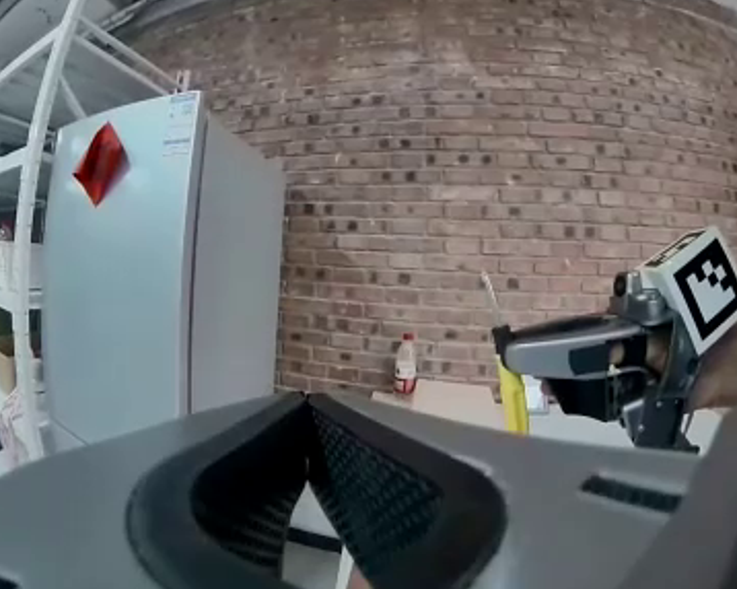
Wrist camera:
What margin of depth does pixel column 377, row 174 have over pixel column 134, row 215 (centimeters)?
55.5
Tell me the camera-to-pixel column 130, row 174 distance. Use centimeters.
49.4
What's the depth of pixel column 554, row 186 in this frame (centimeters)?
100.3
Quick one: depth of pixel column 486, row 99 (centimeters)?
98.9
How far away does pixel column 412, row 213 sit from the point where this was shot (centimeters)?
106.0
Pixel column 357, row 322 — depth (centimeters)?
111.5
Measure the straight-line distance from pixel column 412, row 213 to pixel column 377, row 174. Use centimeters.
18.7
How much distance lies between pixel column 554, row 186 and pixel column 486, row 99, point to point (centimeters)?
38.7
